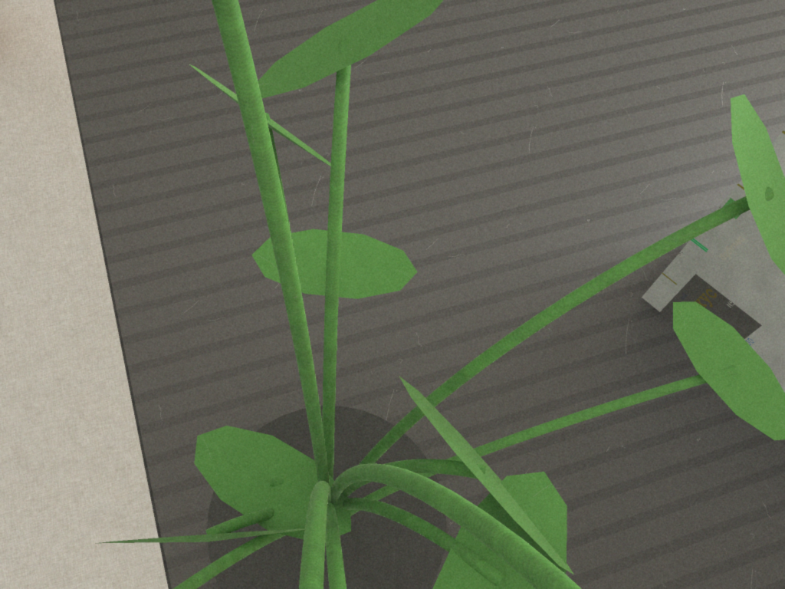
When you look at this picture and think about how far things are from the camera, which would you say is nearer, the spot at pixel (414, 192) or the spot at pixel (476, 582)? The spot at pixel (476, 582) is closer.
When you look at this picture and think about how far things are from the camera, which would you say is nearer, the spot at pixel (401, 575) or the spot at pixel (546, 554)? The spot at pixel (546, 554) is closer.
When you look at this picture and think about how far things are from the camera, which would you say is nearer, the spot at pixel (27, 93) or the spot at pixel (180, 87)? The spot at pixel (180, 87) is closer.
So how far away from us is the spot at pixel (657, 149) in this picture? 22.2 inches, roughly.
